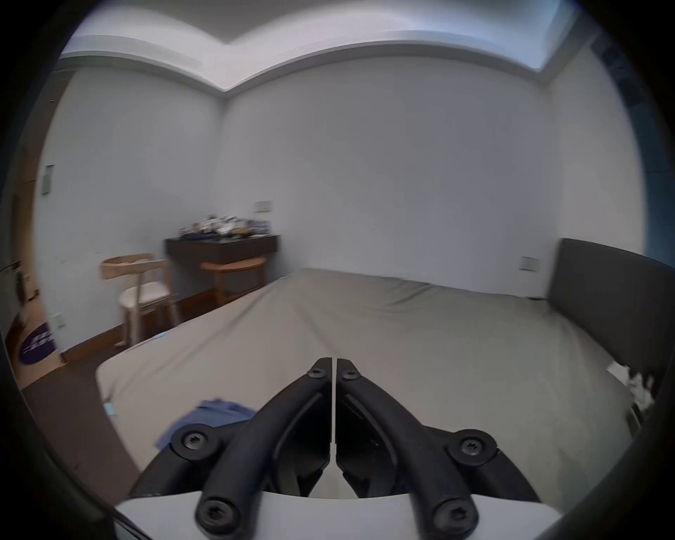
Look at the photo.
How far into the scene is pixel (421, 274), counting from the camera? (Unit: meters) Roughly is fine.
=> 1.3 m or so.
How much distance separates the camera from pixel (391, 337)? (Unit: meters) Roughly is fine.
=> Estimated at 0.7 m.
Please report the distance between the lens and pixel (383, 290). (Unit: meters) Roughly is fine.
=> Roughly 1.2 m from the viewpoint.
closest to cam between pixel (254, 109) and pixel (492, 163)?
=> Pixel (492, 163) sits closer.
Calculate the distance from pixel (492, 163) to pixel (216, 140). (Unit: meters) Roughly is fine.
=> About 2.6 m.
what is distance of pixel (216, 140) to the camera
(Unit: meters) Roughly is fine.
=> Roughly 1.6 m from the viewpoint.
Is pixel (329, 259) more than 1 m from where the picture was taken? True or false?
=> true
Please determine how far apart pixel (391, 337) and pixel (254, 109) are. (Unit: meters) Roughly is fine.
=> Estimated: 2.3 m.
